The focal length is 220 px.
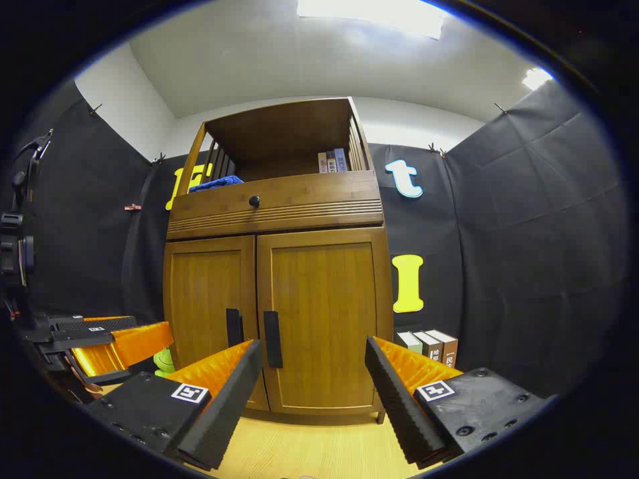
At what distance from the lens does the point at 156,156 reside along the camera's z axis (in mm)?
1072

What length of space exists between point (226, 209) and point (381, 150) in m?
1.065

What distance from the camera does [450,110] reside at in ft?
5.786

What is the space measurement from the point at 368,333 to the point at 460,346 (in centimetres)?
95.7

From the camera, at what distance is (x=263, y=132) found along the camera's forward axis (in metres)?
0.786

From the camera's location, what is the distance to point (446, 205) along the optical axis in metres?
1.060

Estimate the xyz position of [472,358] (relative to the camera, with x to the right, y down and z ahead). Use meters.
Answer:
(0.828, 0.708, 0.741)

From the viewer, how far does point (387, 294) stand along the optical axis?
401 mm

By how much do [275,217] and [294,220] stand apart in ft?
0.144

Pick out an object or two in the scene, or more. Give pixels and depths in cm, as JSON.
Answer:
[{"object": "round knob", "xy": [254, 200], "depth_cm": 46.6}, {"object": "wooden double-door shoe cabinet", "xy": [276, 313], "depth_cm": 38.7}]

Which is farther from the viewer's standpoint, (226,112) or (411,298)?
(226,112)

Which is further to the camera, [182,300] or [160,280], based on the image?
[160,280]

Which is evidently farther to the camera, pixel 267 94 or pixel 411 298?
pixel 267 94

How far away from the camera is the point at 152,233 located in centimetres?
88.0

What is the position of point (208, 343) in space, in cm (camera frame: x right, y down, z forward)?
(-26.3, 28.2, 40.3)

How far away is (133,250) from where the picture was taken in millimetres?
812

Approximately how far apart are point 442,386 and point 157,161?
1593 millimetres

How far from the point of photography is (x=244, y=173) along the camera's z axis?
0.952 meters
